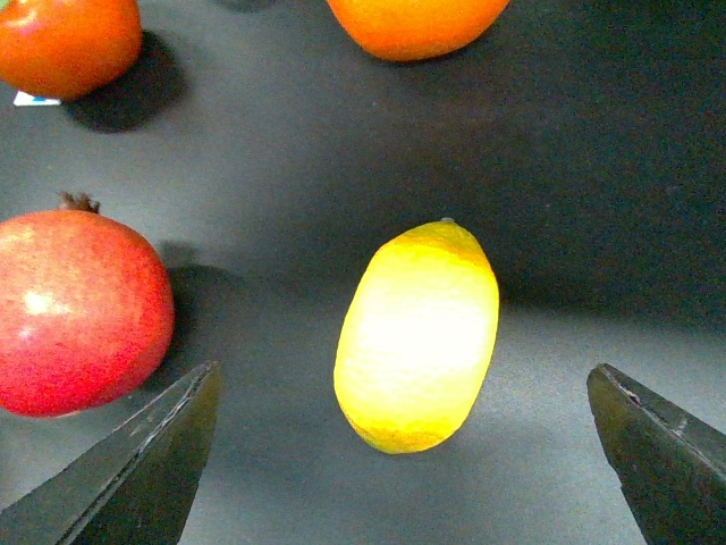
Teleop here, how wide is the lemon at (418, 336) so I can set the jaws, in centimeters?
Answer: 4.9 cm
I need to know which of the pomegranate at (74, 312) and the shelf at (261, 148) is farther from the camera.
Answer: the shelf
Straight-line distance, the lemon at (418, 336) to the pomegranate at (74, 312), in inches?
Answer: 4.4 in
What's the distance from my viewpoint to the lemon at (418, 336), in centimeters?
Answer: 13.4 cm
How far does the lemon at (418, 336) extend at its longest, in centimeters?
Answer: 8.2 cm
